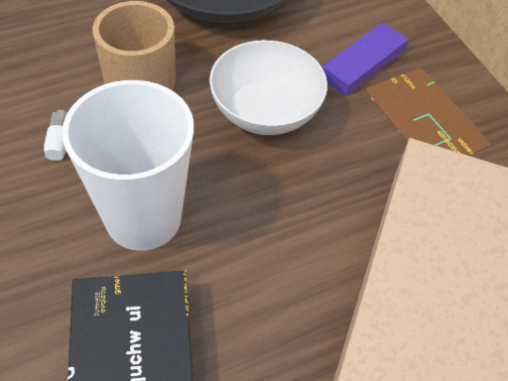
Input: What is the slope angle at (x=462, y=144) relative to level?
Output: about 0 degrees
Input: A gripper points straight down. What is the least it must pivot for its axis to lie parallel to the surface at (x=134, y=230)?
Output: about 7 degrees
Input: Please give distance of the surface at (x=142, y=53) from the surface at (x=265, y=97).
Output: about 95 mm
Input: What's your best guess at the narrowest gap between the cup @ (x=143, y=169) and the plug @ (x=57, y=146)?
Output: about 47 mm
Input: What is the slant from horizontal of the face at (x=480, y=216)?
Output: about 0 degrees
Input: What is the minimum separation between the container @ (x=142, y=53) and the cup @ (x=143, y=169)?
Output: about 64 mm
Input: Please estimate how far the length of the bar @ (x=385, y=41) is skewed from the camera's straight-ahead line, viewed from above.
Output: about 40 degrees
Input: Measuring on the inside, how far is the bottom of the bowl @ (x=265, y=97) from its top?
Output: about 26 mm
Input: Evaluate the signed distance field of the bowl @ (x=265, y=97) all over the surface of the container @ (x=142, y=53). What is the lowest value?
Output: about 30 mm
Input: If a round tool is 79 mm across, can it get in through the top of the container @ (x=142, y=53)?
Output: no
